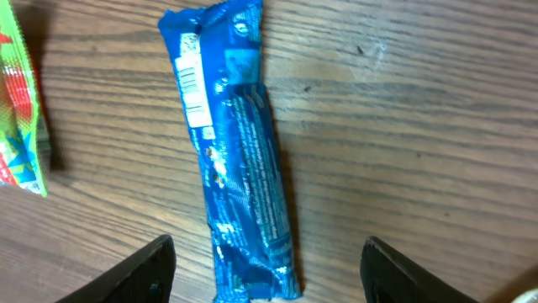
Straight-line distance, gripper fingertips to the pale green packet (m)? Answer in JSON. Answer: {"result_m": 0.197}
